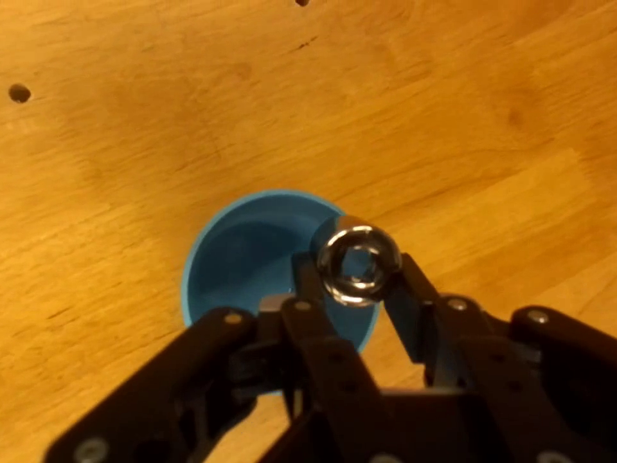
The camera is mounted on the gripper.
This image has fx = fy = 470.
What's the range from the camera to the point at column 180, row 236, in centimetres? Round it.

Roughly 25 centimetres from the viewpoint.

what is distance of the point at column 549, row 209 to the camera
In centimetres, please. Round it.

Roughly 32 centimetres from the viewpoint.

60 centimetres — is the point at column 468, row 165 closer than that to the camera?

yes

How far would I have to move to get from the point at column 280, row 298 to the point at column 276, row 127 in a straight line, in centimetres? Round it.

Looks like 14 centimetres.

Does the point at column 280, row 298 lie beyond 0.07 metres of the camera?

yes

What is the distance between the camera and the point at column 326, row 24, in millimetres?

I'd say 273 millimetres.

